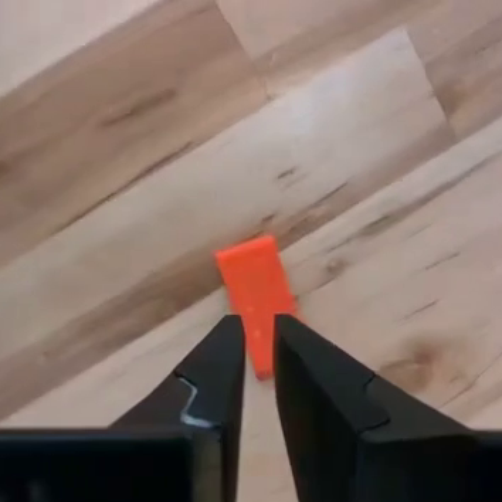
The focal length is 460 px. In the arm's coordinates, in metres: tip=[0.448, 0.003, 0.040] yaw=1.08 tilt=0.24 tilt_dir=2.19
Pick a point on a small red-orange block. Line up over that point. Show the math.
Small red-orange block: pixel (254, 289)
Going straight down, the gripper lands at: (238, 295)
Error right in the picture ≈ 0.006 m
Error up in the picture ≈ 0.002 m
Picture right, in the arm's axes = (cos(yaw), sin(yaw)) = (cos(1.08), sin(1.08)) = (0.471, 0.882)
Picture up, in the arm's axes = (-sin(yaw), cos(yaw)) = (-0.882, 0.471)
Move = error right * picture right + error up * picture up = 0.006 * (0.471, 0.882) + 0.002 * (-0.882, 0.471) = (0.001, 0.006) m
Goal = tip + move = (0.448, 0.003) + (0.001, 0.006) = (0.449, 0.009) m
Distance to move = sqrt(0.001^2 + 0.006^2) = 0.006 m
Lined up before moving (within 0.02 m)? 0.006 < 0.02, so yes
